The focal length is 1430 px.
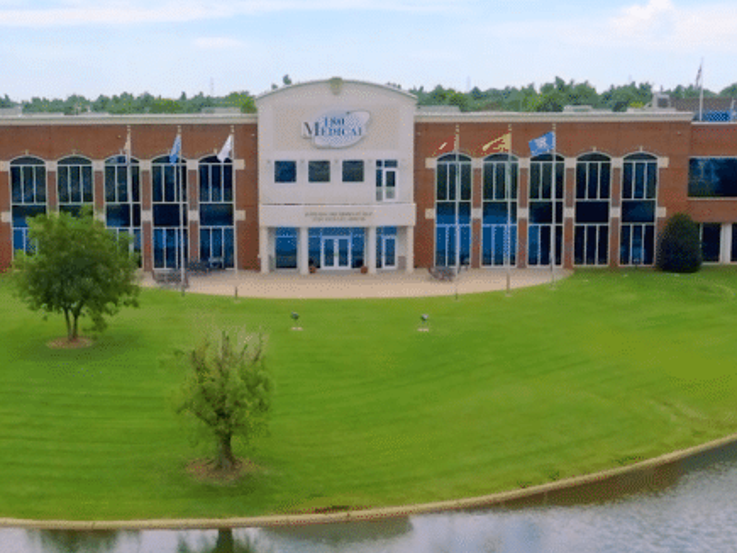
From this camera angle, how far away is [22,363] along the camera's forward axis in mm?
40926

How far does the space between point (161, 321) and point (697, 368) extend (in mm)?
17073

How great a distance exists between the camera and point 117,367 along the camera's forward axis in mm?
40593

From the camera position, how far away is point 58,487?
31.9 metres

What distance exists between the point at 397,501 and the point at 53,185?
3123 cm

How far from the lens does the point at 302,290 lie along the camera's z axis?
175ft

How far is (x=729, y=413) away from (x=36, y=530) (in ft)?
63.5

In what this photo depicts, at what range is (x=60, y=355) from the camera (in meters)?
41.8

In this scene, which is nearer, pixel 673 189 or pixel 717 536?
pixel 717 536

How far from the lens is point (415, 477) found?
1305 inches

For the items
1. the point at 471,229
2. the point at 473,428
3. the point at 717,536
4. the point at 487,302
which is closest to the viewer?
the point at 717,536

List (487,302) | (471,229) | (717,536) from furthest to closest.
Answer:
1. (471,229)
2. (487,302)
3. (717,536)

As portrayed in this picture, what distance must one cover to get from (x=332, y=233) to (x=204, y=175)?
586cm

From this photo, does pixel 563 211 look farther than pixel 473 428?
Yes

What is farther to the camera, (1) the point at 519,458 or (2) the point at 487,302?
(2) the point at 487,302

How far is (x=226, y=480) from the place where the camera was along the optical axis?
105 ft

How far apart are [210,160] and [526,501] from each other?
30.0 meters

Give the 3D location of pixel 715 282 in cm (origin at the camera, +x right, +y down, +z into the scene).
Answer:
(1334, 23, 5551)

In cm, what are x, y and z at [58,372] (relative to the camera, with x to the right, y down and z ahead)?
(-876, 270, 4006)

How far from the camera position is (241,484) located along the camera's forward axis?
32.0 m

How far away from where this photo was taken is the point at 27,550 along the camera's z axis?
28.6 m

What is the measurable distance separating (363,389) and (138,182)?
22751 millimetres

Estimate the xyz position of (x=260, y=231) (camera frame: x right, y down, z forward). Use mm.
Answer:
(-4483, -1854, 58882)
